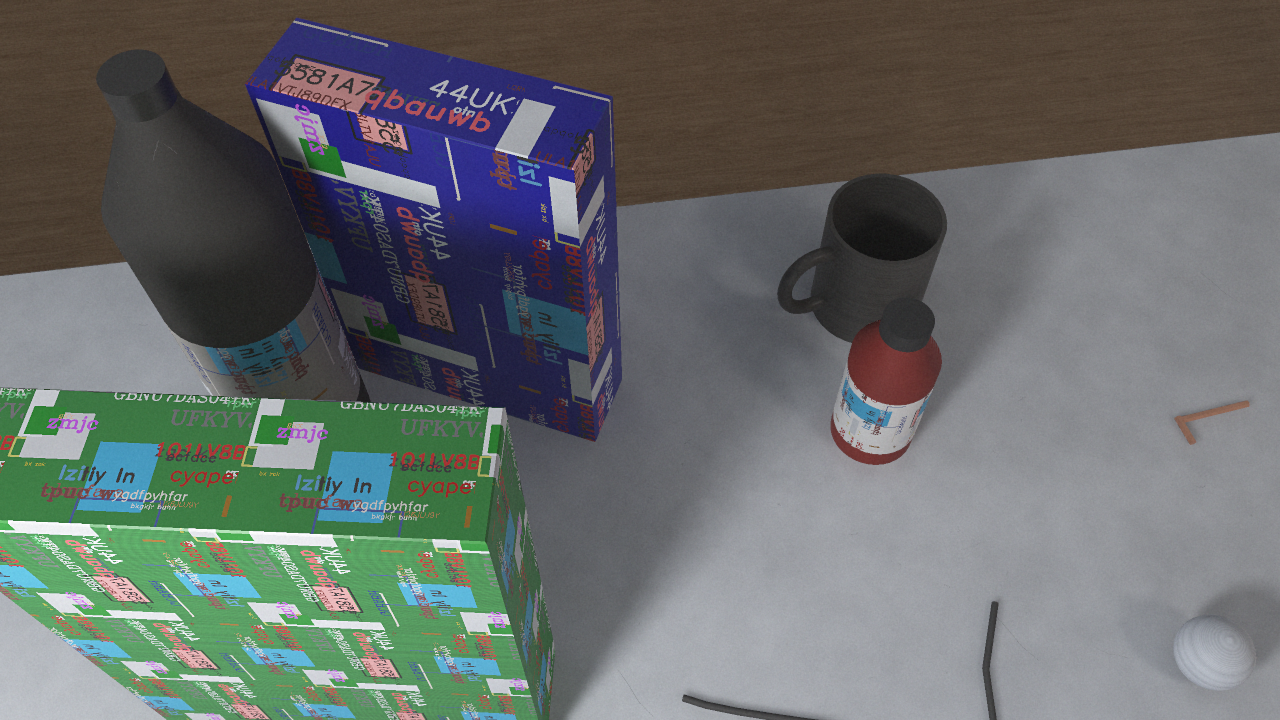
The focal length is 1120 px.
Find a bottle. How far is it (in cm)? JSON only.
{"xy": [886, 383], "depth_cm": 66.2}
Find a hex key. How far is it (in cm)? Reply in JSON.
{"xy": [1205, 414], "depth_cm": 75.4}
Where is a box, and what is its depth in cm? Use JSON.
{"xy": [454, 219], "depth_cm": 59.3}
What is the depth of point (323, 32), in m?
0.58
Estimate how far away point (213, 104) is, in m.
2.09
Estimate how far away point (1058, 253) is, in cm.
83.6
